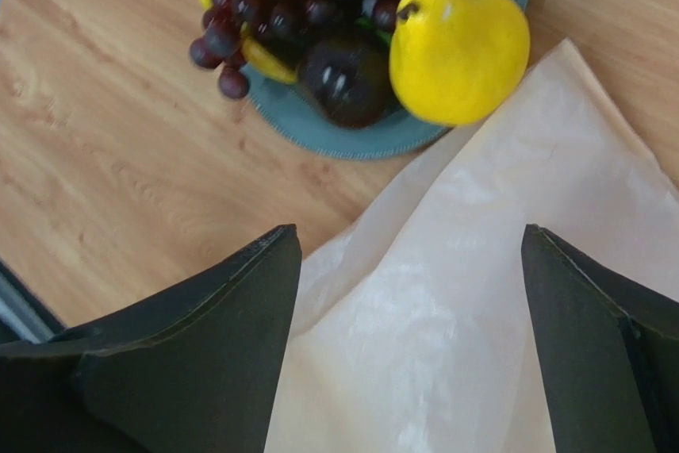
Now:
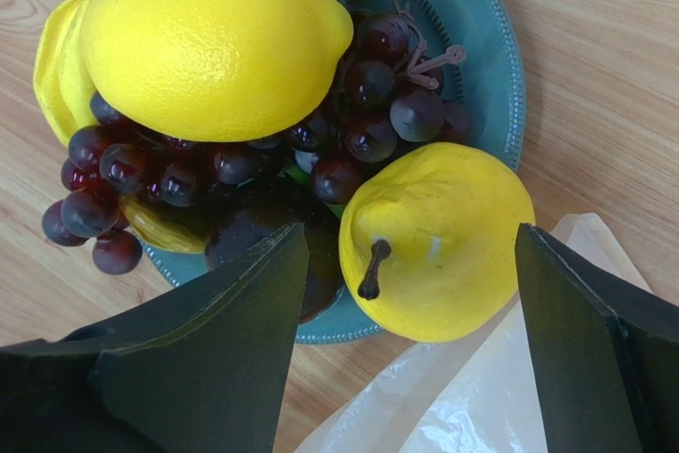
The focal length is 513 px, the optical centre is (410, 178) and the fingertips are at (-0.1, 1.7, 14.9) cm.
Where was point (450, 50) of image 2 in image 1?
out of view
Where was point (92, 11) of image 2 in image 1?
out of view
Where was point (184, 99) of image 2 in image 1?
out of view
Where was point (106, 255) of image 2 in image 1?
[228, 81]
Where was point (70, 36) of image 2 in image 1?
out of view
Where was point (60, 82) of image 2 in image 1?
out of view
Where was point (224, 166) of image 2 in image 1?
[313, 9]
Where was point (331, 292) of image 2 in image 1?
[379, 110]
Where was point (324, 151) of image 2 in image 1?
out of view
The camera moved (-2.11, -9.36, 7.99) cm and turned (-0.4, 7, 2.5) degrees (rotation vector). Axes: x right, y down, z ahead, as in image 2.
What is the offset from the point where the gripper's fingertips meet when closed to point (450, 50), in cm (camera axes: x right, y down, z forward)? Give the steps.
In image 1: out of view, so can't triangulate
Estimated depth ≈ 19.4 cm
Right of the camera = (x − centre x) × depth / focal length = (450 − 410) × 19.4 / 513 = 1.5 cm
Down from the camera = (y − centre y) × depth / focal length = (50 − 178) × 19.4 / 513 = -4.8 cm
Offset = (right, down, depth) − fingertips = (1.5, -4.8, 19.4) − (-0.1, 1.7, 14.9) = (1.6, -6.5, 4.5) cm
Would the fingertips close on that exact spot? no
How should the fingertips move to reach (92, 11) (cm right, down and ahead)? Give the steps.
In image 1: out of view, so can't triangulate
Estimated depth ≈ 15.6 cm
Right of the camera ≈ -9.8 cm
Down from the camera ≈ -5.2 cm
Offset = (right, down, depth) − fingertips = (-9.8, -5.2, 15.6) − (-0.1, 1.7, 14.9) = (-9.7, -6.9, 0.7) cm
Would the fingertips close on that exact spot? no
